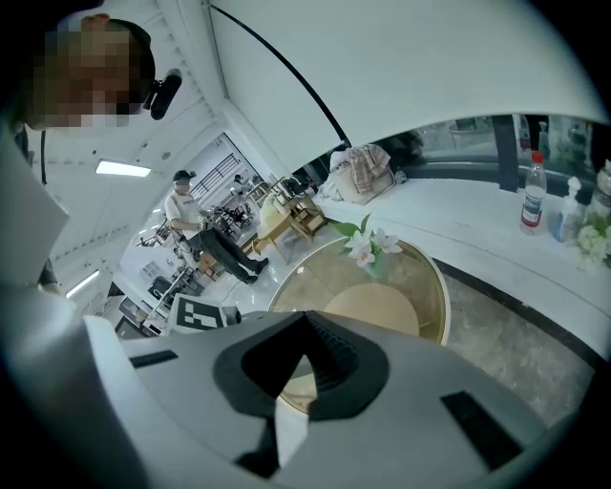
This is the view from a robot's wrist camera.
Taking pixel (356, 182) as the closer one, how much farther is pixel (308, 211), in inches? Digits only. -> 66.3
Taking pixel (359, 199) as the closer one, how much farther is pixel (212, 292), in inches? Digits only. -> 84.0
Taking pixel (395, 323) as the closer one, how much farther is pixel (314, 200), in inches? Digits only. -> 52.0
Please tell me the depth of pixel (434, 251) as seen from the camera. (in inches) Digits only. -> 22.1
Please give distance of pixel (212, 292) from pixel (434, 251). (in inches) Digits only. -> 154.0
